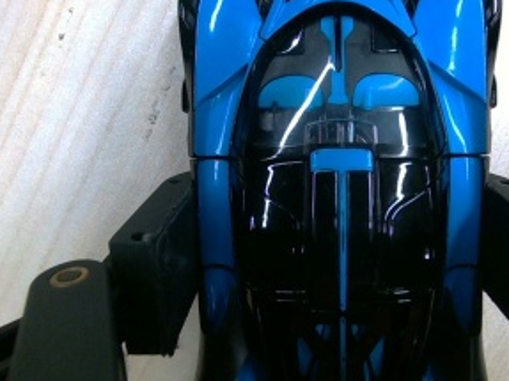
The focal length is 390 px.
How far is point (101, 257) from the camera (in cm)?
11.3
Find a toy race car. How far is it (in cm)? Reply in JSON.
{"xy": [339, 45], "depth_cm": 7.1}
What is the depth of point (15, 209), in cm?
11.3
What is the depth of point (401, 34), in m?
0.070
